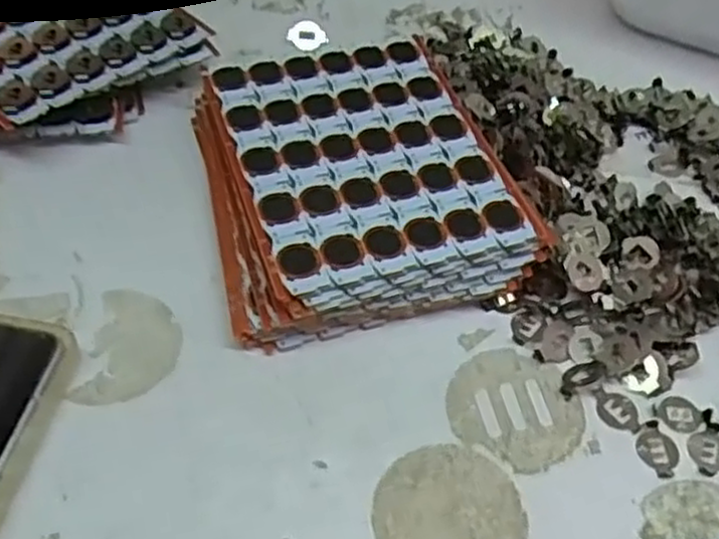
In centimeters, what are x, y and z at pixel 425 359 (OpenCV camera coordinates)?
(2.8, 3.7, 31.9)

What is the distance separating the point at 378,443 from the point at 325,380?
34 millimetres

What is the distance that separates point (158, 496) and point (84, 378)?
5.8 centimetres

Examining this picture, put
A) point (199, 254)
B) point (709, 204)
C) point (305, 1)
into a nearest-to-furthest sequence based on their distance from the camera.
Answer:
point (199, 254) → point (709, 204) → point (305, 1)

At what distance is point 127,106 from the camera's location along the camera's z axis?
40.3 cm

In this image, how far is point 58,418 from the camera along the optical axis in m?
0.29

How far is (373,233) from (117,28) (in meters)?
0.19

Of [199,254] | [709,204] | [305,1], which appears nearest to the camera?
[199,254]

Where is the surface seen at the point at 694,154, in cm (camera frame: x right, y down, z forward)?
(17.9, -6.2, 40.8)

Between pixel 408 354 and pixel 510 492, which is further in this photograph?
pixel 408 354

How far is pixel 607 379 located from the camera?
0.31 metres

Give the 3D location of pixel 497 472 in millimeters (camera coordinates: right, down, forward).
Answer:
(52, 76, 288)

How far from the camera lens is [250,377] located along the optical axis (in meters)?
0.31

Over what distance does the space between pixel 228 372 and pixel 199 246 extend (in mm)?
67

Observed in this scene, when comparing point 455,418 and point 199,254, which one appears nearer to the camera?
point 455,418

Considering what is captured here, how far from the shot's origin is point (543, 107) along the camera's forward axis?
40.8cm

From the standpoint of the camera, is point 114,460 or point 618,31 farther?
point 618,31

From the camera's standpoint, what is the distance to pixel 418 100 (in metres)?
0.38

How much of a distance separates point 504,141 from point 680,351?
130mm

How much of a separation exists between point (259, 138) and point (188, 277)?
0.234 feet

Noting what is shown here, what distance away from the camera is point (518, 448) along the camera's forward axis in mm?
295

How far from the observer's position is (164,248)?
13.75 inches

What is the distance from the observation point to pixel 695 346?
323 mm
